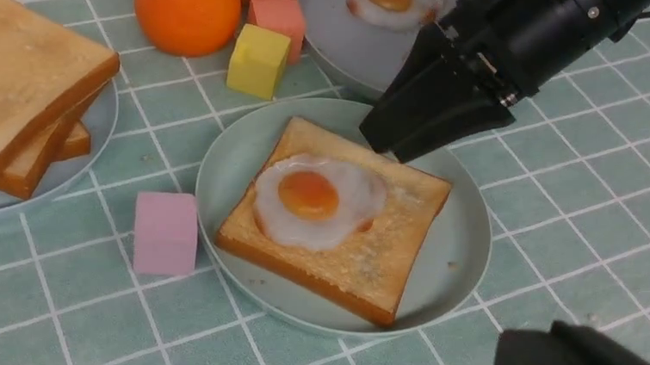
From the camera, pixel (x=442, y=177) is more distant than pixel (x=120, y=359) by 141 mm.
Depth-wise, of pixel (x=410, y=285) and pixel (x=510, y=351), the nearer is pixel (x=510, y=351).
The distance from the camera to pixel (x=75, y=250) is 465 mm.
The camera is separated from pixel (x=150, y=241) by 437 mm.
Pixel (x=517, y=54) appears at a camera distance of 420 mm.
